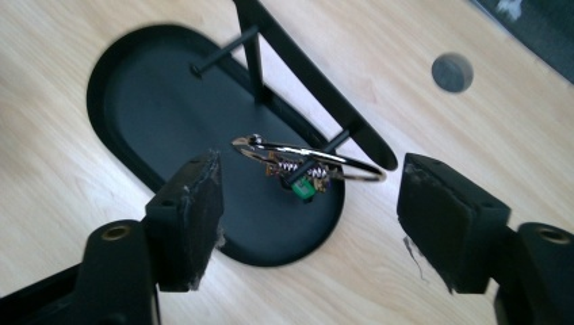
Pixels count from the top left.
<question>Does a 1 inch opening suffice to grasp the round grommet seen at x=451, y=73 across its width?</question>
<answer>nope</answer>
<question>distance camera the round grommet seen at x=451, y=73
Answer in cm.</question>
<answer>34.8 centimeters</answer>
